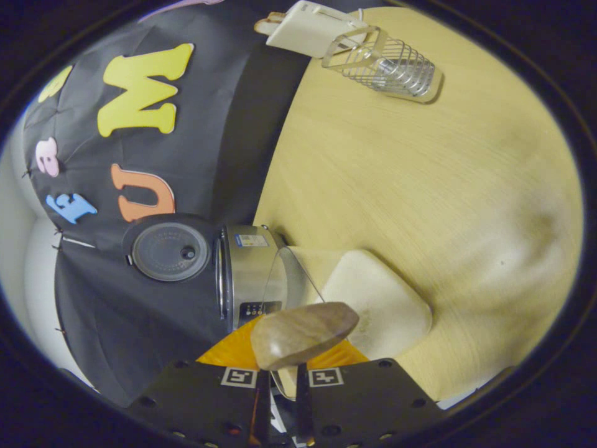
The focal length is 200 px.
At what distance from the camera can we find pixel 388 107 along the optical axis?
227 millimetres

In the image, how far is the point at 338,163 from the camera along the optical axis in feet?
1.11

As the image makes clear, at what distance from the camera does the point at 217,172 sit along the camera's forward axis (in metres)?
0.63

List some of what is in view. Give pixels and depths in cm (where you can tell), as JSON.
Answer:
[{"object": "wooden spoon", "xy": [304, 333], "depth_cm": 8.2}, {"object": "wire chopstick holder", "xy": [388, 62]}, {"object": "rice tray", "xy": [379, 305]}, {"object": "white toaster", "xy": [307, 28]}, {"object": "cooker", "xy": [251, 283], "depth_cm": 34.5}]

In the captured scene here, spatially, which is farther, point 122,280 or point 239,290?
point 122,280

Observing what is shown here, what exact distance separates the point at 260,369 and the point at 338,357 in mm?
40

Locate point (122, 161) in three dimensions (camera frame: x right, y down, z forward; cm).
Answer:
(-57.9, -26.5, 46.5)

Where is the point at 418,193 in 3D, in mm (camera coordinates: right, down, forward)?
(133, -41, 196)

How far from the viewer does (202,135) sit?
51.7 centimetres

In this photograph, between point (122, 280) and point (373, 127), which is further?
point (122, 280)

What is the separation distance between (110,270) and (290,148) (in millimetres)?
1004

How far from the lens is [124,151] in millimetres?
444

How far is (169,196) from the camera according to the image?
0.63m

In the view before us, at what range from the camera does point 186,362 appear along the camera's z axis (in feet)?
0.20

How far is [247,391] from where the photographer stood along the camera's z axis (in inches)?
1.92

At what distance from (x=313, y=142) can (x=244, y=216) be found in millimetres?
506

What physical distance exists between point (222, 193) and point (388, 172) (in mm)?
606

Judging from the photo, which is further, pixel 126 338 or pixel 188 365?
pixel 126 338
